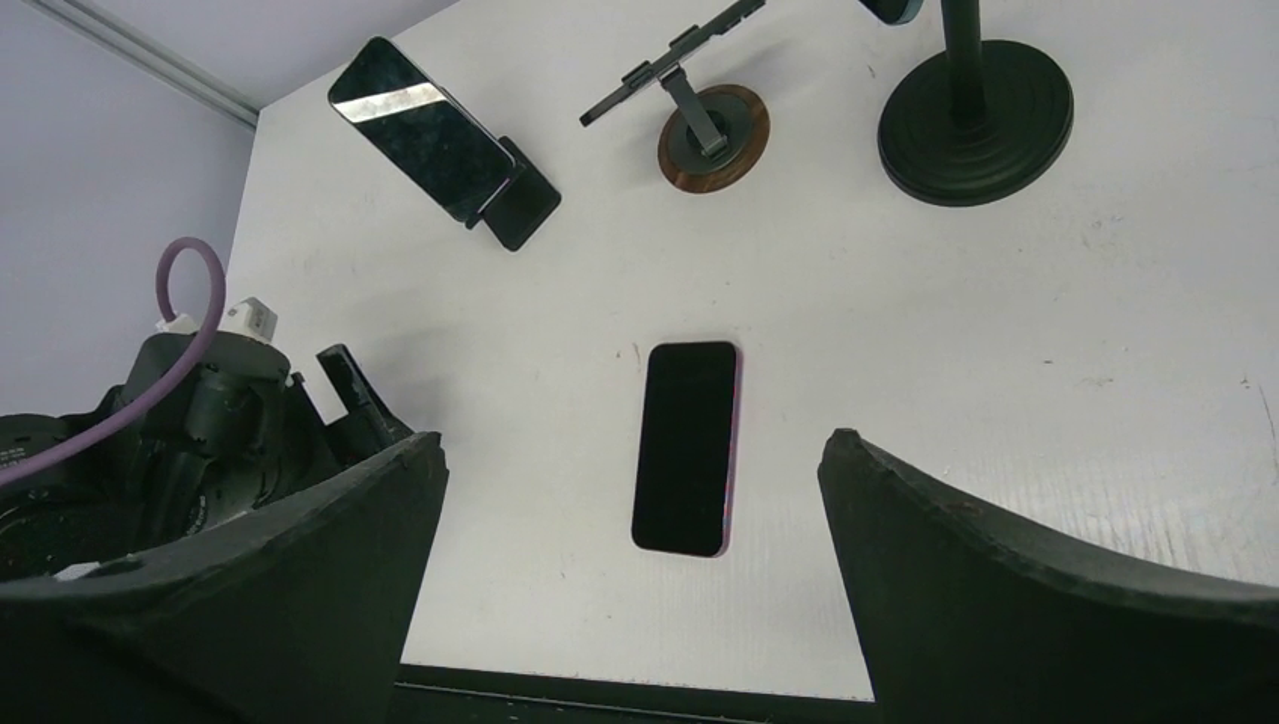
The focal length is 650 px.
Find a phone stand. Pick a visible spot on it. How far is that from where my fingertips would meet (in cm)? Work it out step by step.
Where the fingertips would meet: pixel (634, 445), depth ≈ 14.9 cm
Phone stand: pixel (979, 112), depth ≈ 40.1 cm
Ahead = object depth - fingertip depth = 40.1 - 14.9 = 25.2 cm
Right of the fingertips ≈ 21.2 cm
Down from the fingertips ≈ -17.6 cm
Distance = sqrt(ahead^2 + right^2 + down^2) = sqrt(25.2^2 + 21.2^2 + (-17.6)^2) = 37.3 cm
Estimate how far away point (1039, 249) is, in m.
0.380
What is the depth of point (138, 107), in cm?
83.7
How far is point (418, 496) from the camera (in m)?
0.133
